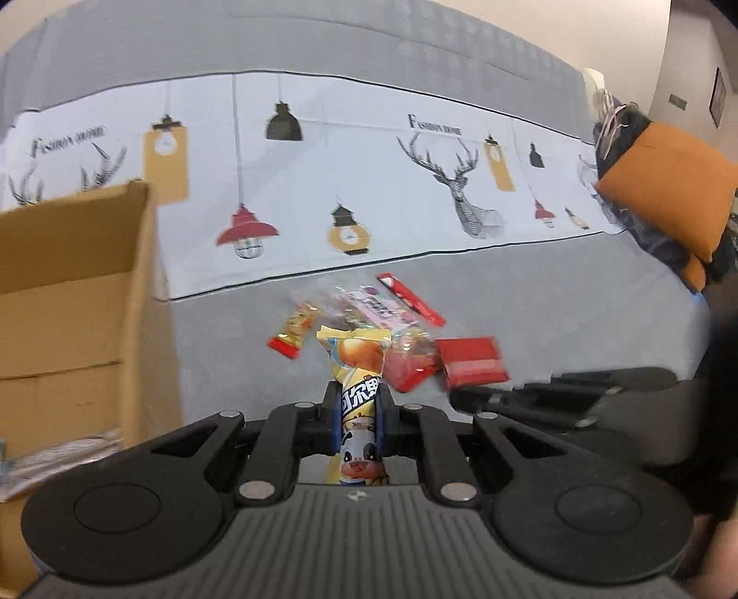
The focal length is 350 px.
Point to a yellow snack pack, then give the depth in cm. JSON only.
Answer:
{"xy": [357, 368], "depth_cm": 14.4}

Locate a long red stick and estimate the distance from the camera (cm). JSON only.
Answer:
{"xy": [410, 300], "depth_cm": 40.8}

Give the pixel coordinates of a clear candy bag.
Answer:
(392, 322)

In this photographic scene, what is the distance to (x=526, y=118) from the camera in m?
0.688

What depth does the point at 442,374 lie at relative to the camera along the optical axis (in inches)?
12.82

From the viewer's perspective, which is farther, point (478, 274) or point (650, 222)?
point (650, 222)

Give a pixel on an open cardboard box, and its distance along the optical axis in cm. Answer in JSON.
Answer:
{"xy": [78, 286], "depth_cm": 28.0}

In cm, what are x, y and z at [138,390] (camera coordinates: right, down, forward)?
(-11.0, 4.1, 14.1)

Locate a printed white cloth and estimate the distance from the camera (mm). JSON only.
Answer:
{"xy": [369, 184], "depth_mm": 491}

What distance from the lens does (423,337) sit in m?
0.353

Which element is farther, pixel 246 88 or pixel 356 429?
pixel 246 88

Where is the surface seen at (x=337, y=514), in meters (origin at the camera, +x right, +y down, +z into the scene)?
(-0.004, 0.038, 0.055)

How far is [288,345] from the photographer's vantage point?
32.5 cm

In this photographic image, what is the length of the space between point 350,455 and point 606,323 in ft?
1.681

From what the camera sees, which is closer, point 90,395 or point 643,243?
point 90,395

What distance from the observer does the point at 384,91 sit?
513 millimetres

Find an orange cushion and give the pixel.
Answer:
(673,194)

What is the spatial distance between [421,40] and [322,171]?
390 mm

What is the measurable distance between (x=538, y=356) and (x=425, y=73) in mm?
551

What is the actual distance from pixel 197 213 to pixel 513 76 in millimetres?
780

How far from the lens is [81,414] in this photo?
0.196 meters

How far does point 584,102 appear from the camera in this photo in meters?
0.788

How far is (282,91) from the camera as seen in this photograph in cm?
43.0
